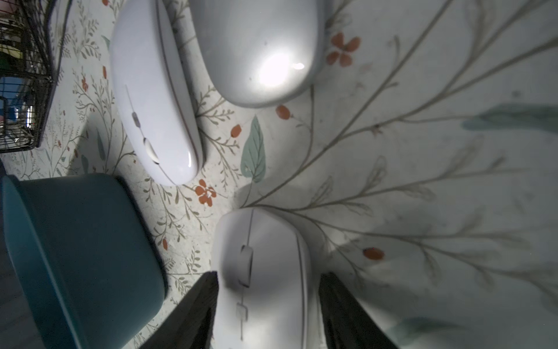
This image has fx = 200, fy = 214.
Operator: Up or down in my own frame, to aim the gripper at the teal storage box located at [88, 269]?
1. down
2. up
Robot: 1.
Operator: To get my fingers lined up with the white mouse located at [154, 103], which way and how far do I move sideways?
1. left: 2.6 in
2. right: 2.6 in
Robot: 1.
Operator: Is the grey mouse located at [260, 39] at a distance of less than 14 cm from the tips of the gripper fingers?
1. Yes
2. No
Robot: 1.
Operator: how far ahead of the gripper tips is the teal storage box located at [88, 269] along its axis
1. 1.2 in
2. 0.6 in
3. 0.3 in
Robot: 1.
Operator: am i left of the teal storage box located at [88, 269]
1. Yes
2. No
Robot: 2.
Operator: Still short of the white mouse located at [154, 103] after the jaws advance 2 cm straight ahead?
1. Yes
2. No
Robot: 1.
